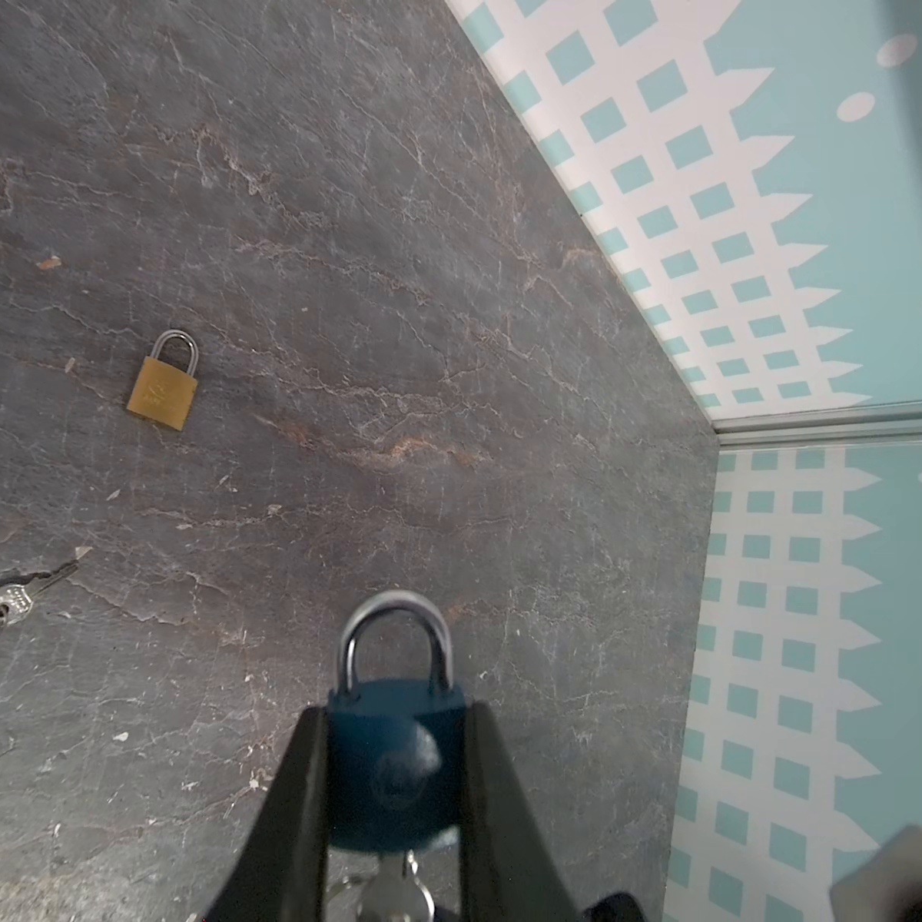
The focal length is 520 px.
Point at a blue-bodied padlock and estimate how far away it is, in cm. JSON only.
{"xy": [396, 721], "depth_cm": 8.4}
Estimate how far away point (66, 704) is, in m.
0.207
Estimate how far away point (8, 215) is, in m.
0.204
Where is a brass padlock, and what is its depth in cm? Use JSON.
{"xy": [165, 386], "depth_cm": 23.0}
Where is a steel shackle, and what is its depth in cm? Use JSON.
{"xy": [386, 606], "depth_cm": 10.9}
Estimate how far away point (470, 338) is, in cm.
38.3
